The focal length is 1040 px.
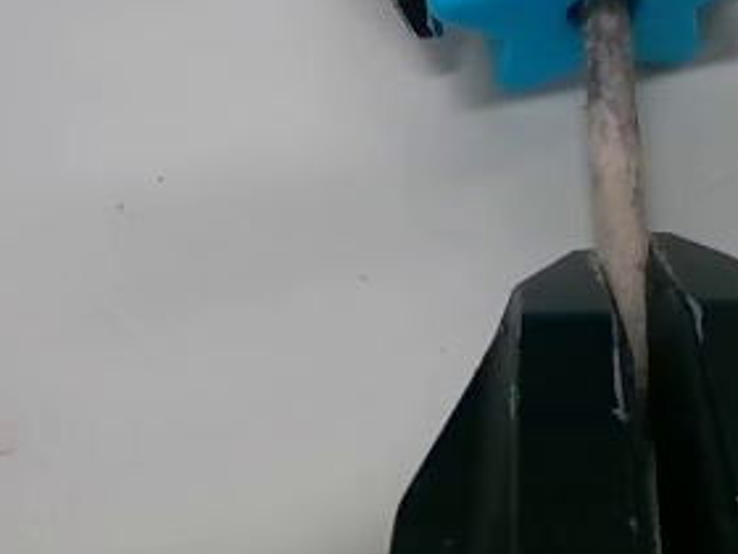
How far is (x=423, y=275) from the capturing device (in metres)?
0.107

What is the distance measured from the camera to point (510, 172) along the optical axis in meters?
0.108

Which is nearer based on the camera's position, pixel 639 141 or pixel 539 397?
pixel 539 397

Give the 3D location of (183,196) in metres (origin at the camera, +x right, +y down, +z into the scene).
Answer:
(-0.020, -0.009, 0.115)

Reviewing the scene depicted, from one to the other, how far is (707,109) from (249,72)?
51 millimetres

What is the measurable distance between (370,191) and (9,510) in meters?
0.048

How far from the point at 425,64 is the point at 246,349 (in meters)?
0.036

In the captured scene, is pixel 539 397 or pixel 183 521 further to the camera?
pixel 183 521

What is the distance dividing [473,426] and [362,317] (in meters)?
0.033

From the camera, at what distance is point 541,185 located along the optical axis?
0.107 meters

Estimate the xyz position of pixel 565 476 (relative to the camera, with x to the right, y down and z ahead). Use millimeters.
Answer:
(12, 12, 63)

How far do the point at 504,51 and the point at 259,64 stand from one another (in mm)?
30

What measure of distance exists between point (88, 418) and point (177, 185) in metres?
0.026

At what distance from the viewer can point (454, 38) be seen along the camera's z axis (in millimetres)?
113

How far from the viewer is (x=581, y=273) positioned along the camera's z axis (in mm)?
93

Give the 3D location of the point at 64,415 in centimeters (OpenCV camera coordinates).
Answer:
(-3.0, 1.4, 11.1)

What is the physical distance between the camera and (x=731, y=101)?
105 mm

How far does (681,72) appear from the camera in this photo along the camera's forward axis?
0.107 metres

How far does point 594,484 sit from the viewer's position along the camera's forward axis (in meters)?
0.063

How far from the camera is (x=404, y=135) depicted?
0.366 feet

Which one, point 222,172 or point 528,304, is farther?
point 222,172
